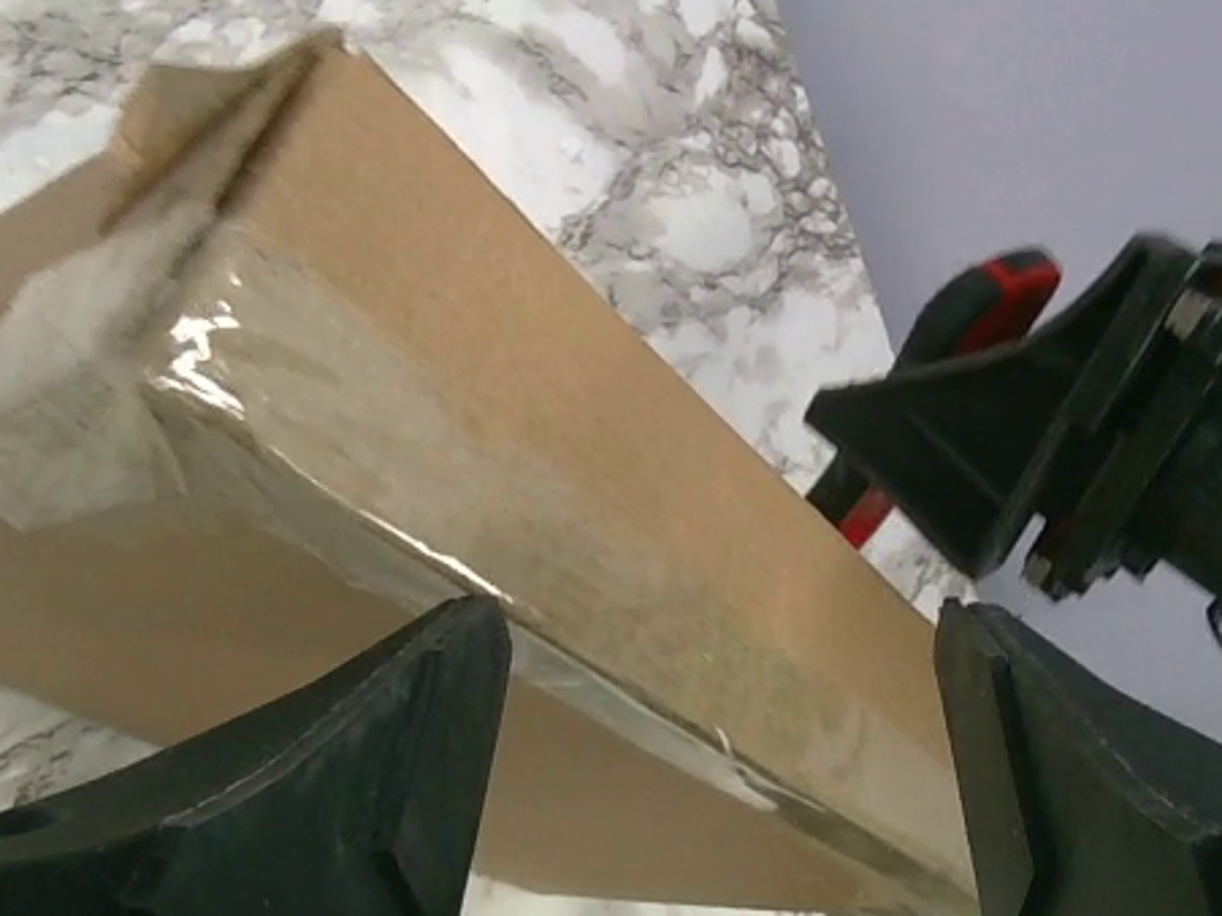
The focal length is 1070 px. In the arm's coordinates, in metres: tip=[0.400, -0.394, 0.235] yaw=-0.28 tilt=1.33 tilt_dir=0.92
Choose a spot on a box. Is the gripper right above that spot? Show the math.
Box: pixel (264, 388)
Going straight down, the gripper lands at: (578, 638)
Offset right in the image: about -0.056 m
Offset up in the image: about 0.024 m
Image right, in the arm's axes = (cos(yaw), sin(yaw)) = (cos(-0.28), sin(-0.28)) = (0.961, -0.276)
Image up, in the arm's axes = (-sin(yaw), cos(yaw)) = (0.276, 0.961)
Move = offset right * image right + offset up * image up = -0.056 * (0.961, -0.276) + 0.024 * (0.276, 0.961) = (-0.047, 0.039) m
New position = tip + move = (0.400, -0.394) + (-0.047, 0.039) = (0.353, -0.355) m
Length of the move = sqrt((-0.047)^2 + 0.039^2) = 0.061 m
Lined up (within 0.02 m)? 0.061 >= 0.02, so no
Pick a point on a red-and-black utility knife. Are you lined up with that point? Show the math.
Red-and-black utility knife: pixel (987, 307)
Going straight down, the gripper lands at: (578, 638)
Offset right in the image: about 0.148 m
Offset up in the image: about 0.108 m
Image right, in the arm's axes = (cos(yaw), sin(yaw)) = (cos(-0.28), sin(-0.28)) = (0.961, -0.276)
Image up, in the arm's axes = (-sin(yaw), cos(yaw)) = (0.276, 0.961)
Move = offset right * image right + offset up * image up = 0.148 * (0.961, -0.276) + 0.108 * (0.276, 0.961) = (0.172, 0.063) m
New position = tip + move = (0.400, -0.394) + (0.172, 0.063) = (0.572, -0.331) m
Length of the move = sqrt(0.172^2 + 0.063^2) = 0.183 m
Lined up (within 0.02 m)? 0.183 >= 0.02, so no
